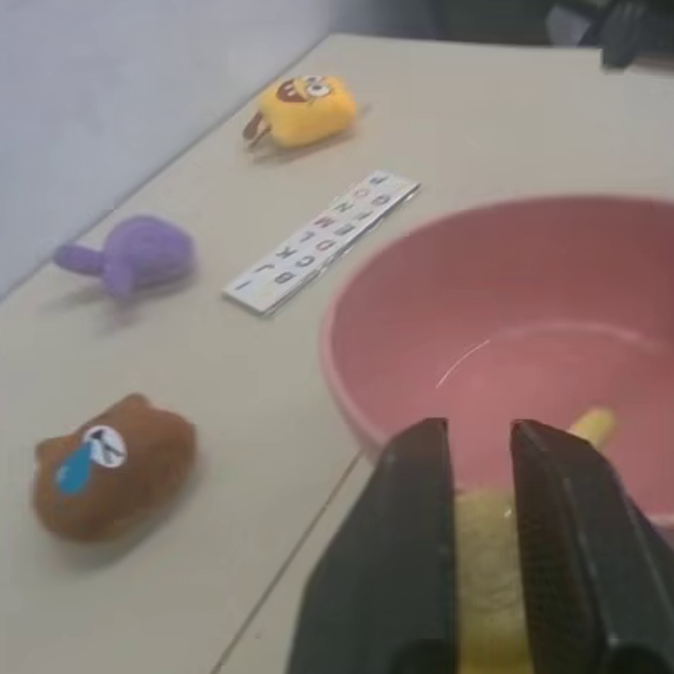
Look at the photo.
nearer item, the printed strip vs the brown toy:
brown toy
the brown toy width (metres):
0.07
